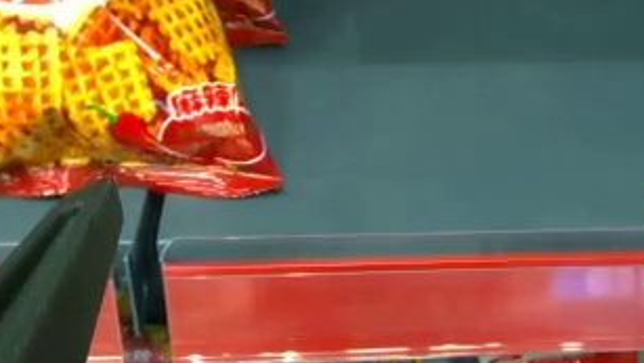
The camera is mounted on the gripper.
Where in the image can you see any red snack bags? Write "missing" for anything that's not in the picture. column 78, row 36
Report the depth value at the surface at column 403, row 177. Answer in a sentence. The depth is 11.2 inches.
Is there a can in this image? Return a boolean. False
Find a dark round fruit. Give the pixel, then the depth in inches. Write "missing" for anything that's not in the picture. missing
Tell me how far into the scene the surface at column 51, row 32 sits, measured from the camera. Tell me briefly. Approximately 9.6 inches.
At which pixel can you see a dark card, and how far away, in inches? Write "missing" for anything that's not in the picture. missing
